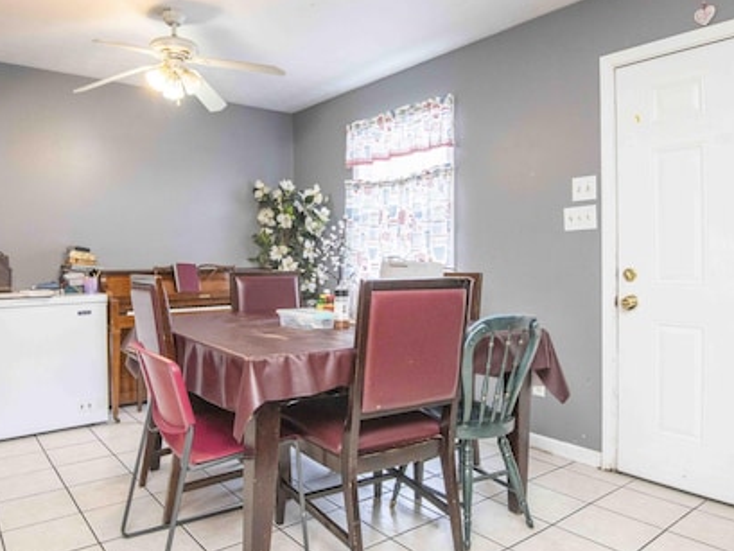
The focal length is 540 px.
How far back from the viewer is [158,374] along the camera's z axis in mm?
1796

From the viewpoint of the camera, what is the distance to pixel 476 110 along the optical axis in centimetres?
374

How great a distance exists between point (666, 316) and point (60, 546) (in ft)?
9.82

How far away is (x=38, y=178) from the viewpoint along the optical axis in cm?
388

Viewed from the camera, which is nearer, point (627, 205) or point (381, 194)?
point (627, 205)

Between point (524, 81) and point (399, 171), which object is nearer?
point (524, 81)

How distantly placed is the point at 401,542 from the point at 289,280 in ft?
5.46

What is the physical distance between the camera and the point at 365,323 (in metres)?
1.83

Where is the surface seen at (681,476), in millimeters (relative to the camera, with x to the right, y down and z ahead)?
(1533, 990, 2927)

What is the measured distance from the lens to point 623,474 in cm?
311

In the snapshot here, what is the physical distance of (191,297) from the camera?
4.14 meters

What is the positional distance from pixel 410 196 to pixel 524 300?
3.98 feet

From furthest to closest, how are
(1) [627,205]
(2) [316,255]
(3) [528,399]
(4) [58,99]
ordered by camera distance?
(2) [316,255] > (4) [58,99] > (1) [627,205] > (3) [528,399]

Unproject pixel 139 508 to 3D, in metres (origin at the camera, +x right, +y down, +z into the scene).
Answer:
(-1.06, 1.08, 2.45)

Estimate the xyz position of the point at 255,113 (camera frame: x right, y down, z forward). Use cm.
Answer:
(-109, -157, 515)

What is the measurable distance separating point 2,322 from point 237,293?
4.97 ft

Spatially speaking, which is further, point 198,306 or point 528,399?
point 198,306

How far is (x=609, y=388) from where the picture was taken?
3.15 m

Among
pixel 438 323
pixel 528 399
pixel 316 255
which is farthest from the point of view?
pixel 316 255

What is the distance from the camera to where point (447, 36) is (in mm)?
3594

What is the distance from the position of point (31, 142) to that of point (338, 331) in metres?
3.10

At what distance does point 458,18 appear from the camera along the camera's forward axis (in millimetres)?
3316

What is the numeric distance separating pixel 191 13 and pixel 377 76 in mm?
1737
